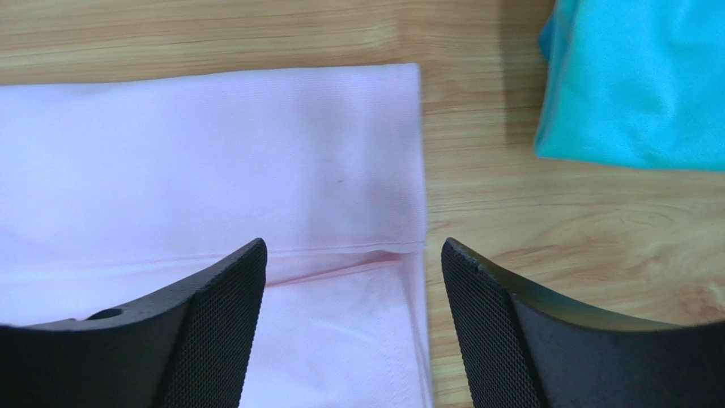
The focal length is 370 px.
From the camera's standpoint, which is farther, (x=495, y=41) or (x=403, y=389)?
(x=403, y=389)

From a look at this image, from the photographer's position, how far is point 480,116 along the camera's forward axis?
0.671ft

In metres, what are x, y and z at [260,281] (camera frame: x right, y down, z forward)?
(-0.037, 0.030, 0.141)

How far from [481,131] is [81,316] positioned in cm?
25.1

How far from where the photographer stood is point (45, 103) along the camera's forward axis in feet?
0.630

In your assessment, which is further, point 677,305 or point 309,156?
point 677,305

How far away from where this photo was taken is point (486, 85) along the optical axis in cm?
20.2

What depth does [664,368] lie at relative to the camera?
4.6cm

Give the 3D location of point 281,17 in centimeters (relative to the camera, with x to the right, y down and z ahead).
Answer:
(-4.0, -9.8, 19.3)

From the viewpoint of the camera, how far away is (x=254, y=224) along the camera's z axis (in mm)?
205

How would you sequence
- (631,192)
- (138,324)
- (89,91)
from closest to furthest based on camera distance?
(138,324)
(89,91)
(631,192)

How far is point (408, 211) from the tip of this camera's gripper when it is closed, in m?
0.067

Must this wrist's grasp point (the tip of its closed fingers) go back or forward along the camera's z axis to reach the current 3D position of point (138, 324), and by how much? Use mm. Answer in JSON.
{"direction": "back", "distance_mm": 82}

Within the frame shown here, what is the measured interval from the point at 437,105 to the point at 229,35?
0.118 meters

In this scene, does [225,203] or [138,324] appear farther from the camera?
[225,203]

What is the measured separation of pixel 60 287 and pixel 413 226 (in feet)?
0.664

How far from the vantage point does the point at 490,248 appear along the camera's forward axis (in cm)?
21.4

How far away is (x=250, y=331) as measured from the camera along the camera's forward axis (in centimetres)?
12.7

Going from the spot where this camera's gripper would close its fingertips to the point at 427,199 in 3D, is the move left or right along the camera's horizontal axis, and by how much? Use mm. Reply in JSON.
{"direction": "right", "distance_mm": 41}

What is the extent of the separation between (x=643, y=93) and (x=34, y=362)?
21.0 cm

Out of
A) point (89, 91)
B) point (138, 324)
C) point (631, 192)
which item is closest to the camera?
point (138, 324)

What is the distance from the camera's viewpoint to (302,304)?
0.696ft

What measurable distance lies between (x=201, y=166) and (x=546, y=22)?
206 mm

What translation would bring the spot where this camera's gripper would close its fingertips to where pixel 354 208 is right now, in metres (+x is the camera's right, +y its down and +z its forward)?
(-0.001, -0.014, 0.058)

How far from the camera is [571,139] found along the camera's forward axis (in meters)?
0.170

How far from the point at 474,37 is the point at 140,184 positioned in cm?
20.0

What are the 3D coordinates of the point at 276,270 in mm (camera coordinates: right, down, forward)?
(-47, 39, 209)
